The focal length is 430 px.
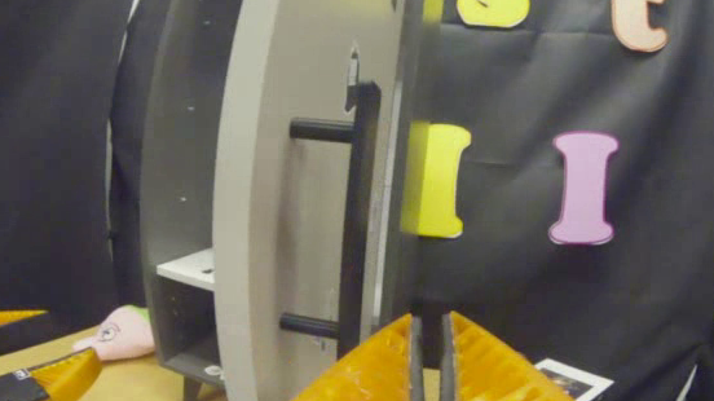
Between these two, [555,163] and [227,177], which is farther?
[555,163]

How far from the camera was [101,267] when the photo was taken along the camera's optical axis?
1111 mm

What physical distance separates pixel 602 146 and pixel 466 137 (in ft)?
1.057

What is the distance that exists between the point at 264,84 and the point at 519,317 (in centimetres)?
96.6

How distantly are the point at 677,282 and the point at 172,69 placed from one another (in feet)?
3.638

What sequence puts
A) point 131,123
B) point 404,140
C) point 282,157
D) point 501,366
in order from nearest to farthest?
point 501,366, point 282,157, point 404,140, point 131,123

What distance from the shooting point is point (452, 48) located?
0.913 m

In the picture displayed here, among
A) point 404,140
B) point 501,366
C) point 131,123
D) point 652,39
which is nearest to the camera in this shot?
point 501,366

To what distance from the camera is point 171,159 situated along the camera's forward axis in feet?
1.763

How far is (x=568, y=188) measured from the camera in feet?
2.737

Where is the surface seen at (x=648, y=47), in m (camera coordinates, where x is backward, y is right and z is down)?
(-0.721, 0.672, -0.397)

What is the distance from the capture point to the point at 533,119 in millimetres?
870

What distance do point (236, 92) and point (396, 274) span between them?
412 mm

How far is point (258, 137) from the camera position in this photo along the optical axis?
131mm

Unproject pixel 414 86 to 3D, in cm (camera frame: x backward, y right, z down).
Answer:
(-45.0, 6.4, -14.8)

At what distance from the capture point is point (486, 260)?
93.6 centimetres

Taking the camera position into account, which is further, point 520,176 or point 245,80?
point 520,176

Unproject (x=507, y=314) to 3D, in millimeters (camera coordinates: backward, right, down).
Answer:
(-926, 355, 326)

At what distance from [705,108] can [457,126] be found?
0.616 meters

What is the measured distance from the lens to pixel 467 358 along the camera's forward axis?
4.37 inches

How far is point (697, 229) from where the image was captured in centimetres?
70.6

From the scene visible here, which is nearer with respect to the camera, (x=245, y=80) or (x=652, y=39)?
(x=245, y=80)

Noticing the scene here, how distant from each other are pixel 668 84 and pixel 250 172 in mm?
969
